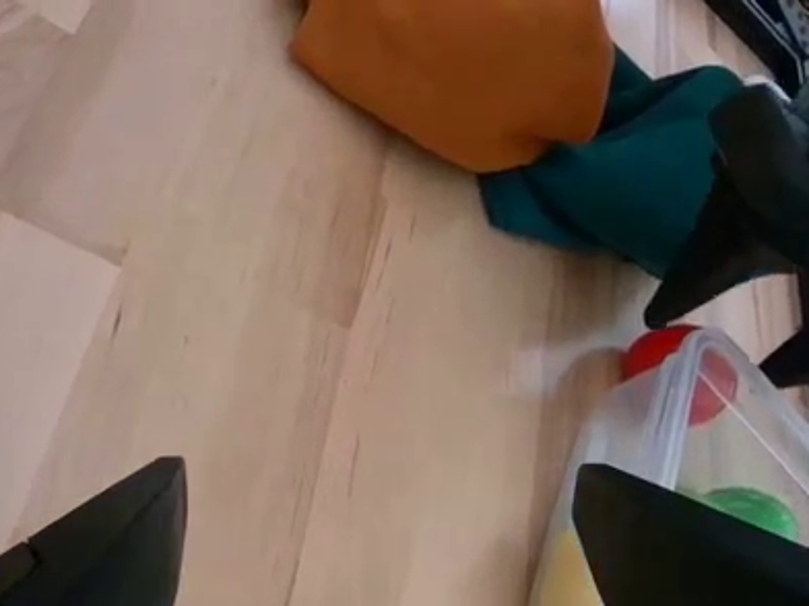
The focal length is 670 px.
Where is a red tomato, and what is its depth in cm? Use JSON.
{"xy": [721, 380], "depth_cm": 31.0}
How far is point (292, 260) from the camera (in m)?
0.273
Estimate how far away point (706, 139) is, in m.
0.341
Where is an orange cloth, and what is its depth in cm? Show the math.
Position in the image: (477, 73)
Endpoints: (329, 85), (607, 85)
Apparent size = 607 - 329 = 278 px
Actual size ≈ 12.2 cm
Depth = focal length * actual size / apparent size = 670 * 12.2 / 278 = 29.4 cm
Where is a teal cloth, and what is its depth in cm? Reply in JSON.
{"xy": [611, 194], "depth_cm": 33.9}
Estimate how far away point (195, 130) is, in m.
0.266
